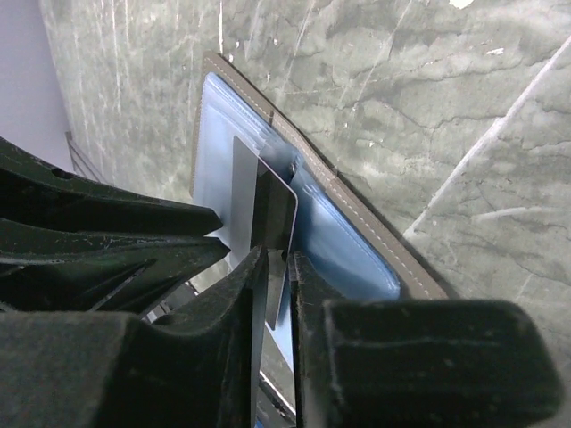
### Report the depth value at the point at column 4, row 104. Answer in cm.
53.2 cm or so.

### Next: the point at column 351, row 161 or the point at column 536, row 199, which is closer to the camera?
That would be the point at column 536, row 199.

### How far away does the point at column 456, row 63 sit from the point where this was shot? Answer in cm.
Maybe 9.1 cm.

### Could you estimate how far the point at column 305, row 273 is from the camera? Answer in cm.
Depth: 10.9 cm.

